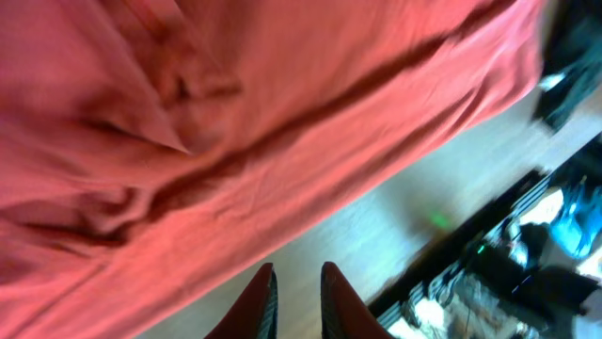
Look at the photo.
Operator: What planar move lines the claw up with the T-shirt seen at (188, 141), no forward motion, in m?
Robot: The end effector points straight at the T-shirt seen at (188, 141) after shifting 0.068m left and 0.006m up.
Operator: How much more must the gripper move forward for its fingers to be level with the T-shirt seen at (188, 141), in m?
Robot: Only counting the approach direction, the T-shirt seen at (188, 141) is forward of the fingertip plane by 0.104m.
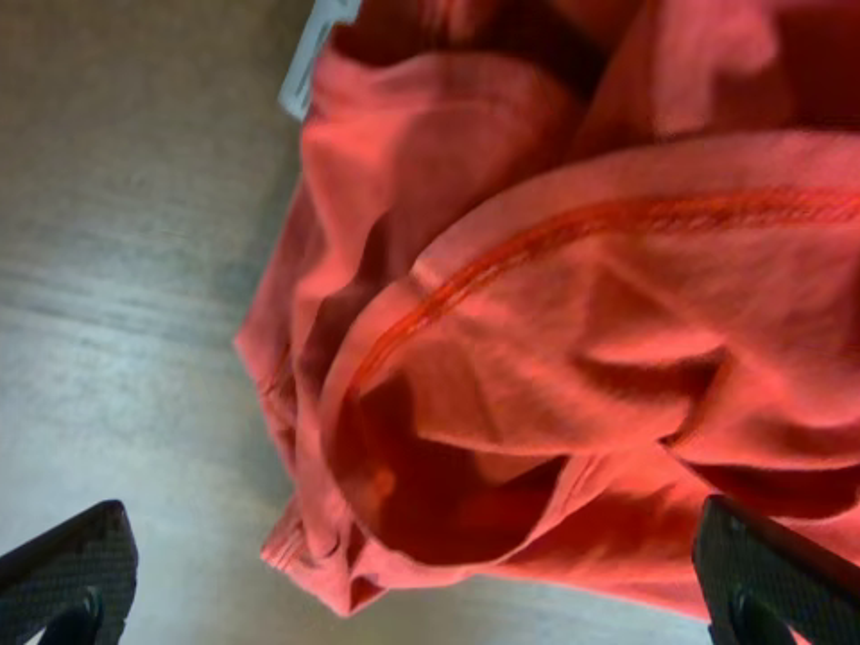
Operator: What planar move lines the claw up with the bunched orange shirt seen at (615, 269), no forward motion, in m?
Robot: The end effector points straight at the bunched orange shirt seen at (615, 269) after shifting 0.037m right and 0.034m up.
Operator: How much more must the gripper move forward for its fingers to be level with the bunched orange shirt seen at (615, 269), in m?
Robot: Only counting the approach direction, the bunched orange shirt seen at (615, 269) is forward of the fingertip plane by 0.029m.
